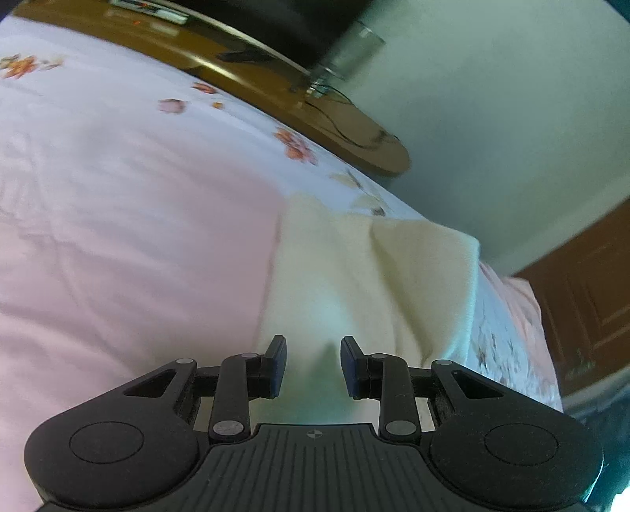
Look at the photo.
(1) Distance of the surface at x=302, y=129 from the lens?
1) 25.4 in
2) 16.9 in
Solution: 1
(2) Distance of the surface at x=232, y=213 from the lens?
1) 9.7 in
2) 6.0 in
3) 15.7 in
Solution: 1
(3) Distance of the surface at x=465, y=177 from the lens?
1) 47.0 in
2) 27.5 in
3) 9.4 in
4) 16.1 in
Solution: 1
